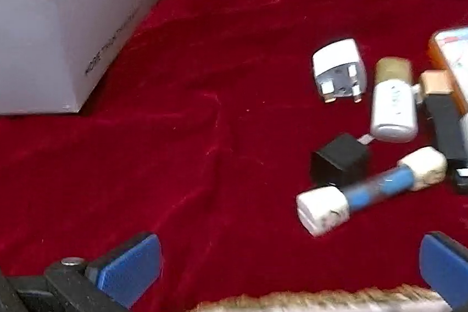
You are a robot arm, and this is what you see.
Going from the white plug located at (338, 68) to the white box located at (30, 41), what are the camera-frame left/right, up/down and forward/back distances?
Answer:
Left 21.9 cm, then up 1.6 cm, then back 6.3 cm
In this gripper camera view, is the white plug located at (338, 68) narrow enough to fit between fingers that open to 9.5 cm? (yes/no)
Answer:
Yes
